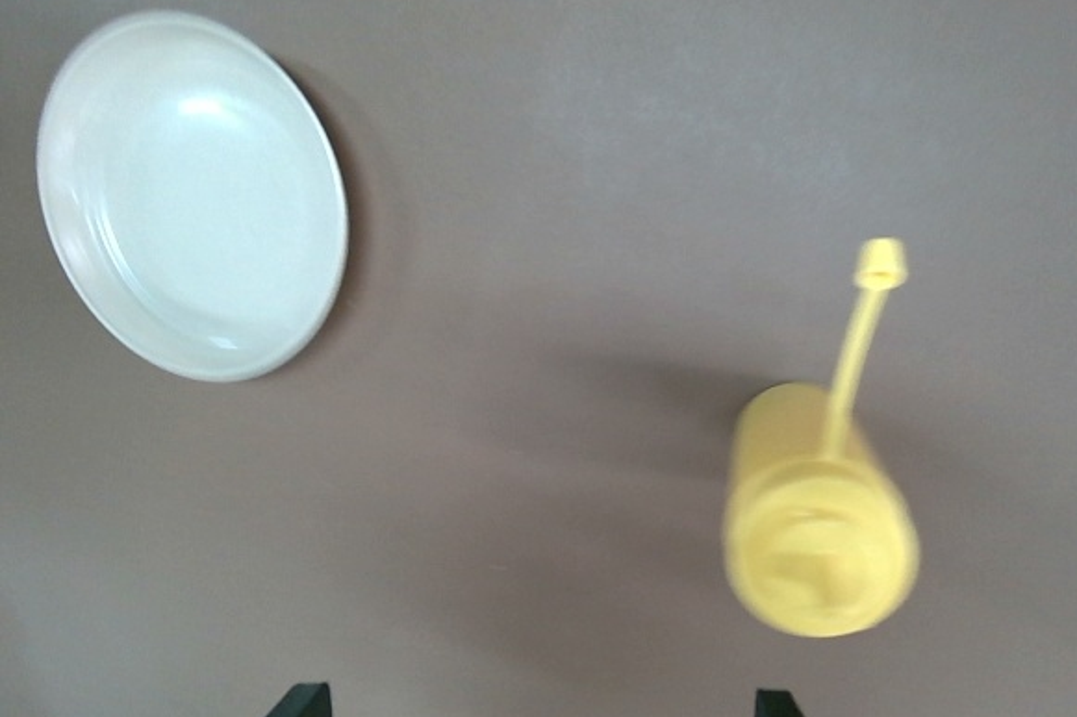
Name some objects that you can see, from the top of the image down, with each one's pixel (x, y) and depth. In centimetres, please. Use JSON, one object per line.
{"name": "white plate", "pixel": [193, 199], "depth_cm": 42.9}
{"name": "yellow cup with straw", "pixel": [820, 541], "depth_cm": 24.1}

